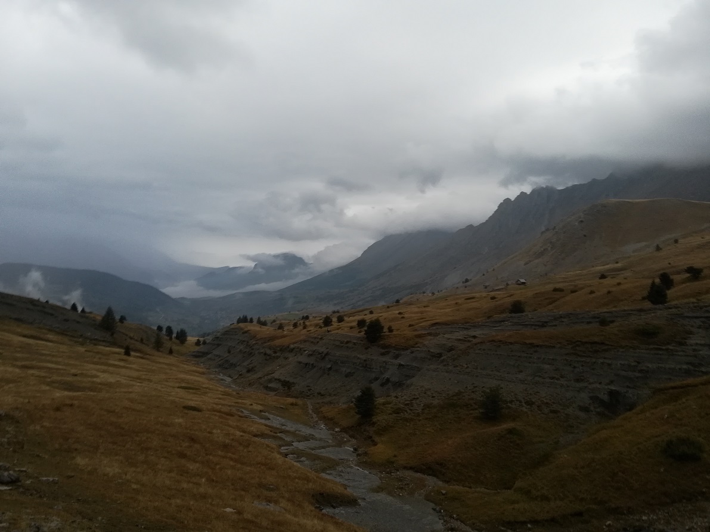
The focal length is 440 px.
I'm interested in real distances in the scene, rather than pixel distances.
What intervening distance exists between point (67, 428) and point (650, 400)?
5890 centimetres

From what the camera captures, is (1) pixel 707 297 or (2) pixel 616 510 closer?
(2) pixel 616 510

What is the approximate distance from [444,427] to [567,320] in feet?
106

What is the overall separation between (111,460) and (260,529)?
14398 mm

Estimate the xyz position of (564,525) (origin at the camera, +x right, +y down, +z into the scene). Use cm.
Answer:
(1559, 1937, 3306)

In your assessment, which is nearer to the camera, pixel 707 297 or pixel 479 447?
pixel 479 447

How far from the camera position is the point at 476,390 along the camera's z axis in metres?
67.2

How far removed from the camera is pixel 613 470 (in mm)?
36812

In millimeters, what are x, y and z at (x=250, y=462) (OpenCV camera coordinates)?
(-10597, 19810, 44812)

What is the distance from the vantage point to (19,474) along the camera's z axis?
2606 centimetres

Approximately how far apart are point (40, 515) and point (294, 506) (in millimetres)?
19791

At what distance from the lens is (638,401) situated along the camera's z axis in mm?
51438

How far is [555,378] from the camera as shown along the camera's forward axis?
203 feet

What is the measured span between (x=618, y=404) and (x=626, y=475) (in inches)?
772

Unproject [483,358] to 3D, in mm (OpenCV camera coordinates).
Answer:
(21495, 15524, 74062)

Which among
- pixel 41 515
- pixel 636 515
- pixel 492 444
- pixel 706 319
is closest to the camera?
pixel 41 515

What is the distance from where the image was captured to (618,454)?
3859 cm

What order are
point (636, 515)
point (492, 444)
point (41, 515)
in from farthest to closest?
point (492, 444), point (636, 515), point (41, 515)

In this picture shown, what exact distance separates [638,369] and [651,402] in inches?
310

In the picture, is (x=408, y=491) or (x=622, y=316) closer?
(x=408, y=491)

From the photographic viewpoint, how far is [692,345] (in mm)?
56281

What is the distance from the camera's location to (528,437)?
169 ft

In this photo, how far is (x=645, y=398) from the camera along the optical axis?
51125 mm
